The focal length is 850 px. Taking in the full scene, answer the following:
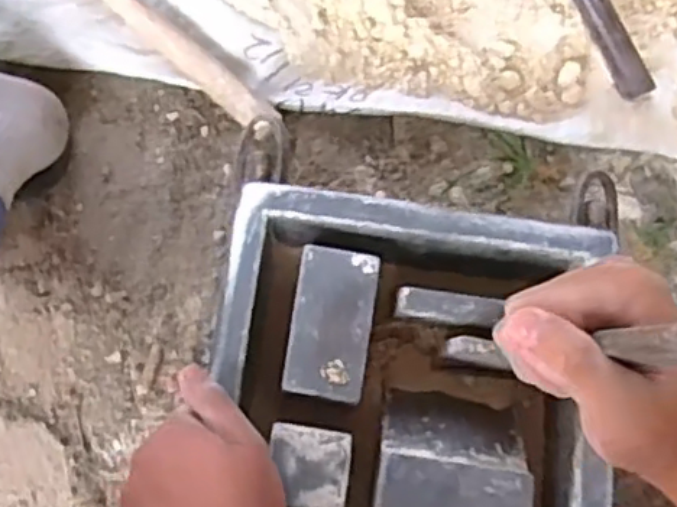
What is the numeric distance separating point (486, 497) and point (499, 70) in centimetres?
35.1

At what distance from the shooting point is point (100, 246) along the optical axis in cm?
66.1

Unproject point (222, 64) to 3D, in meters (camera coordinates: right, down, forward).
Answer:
(-0.093, -0.150, 0.667)

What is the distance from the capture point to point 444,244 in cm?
55.7

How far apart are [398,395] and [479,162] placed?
8.54 inches

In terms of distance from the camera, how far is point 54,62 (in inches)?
26.84

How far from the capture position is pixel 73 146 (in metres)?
0.681

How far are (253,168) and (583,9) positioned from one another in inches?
11.94

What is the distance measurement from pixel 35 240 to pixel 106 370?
0.394ft

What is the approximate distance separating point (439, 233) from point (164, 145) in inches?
9.94

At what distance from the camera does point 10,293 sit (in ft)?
2.111

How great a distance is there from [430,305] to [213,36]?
0.298 metres

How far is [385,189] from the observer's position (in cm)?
68.4

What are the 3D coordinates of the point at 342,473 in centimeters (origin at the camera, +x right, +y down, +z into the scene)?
(0.1, 13.1, 50.7)

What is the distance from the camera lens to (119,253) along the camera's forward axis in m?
0.660

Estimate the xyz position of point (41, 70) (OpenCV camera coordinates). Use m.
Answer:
(-0.246, -0.152, 0.682)

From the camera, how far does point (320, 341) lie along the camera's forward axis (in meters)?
0.528

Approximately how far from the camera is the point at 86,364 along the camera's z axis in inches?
25.12
